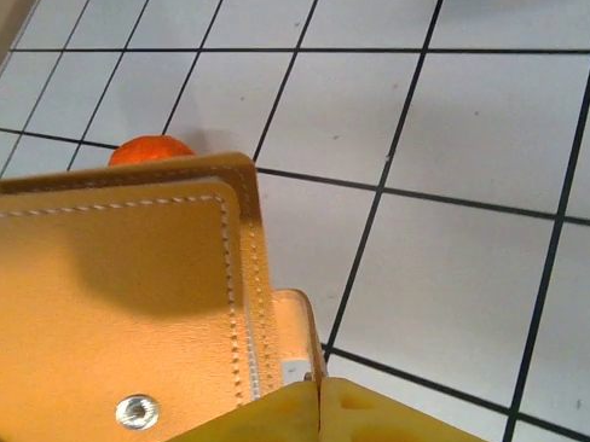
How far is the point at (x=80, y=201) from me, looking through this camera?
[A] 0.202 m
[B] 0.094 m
[B]
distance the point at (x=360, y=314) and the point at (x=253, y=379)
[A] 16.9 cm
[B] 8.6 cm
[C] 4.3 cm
[A]
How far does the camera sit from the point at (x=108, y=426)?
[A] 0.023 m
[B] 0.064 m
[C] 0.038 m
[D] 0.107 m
[D]
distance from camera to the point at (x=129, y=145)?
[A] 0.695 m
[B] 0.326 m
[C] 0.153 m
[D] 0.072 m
[B]
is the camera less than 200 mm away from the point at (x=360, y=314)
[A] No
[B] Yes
[A]
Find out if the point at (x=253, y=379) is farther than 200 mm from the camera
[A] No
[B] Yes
[A]
